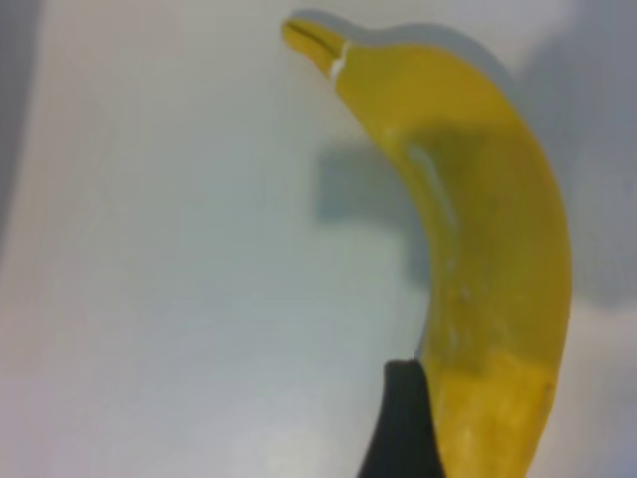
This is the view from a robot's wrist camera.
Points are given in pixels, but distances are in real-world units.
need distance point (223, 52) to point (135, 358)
12.2 centimeters
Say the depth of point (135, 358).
19.6 centimeters
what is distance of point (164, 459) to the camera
19.3 centimeters
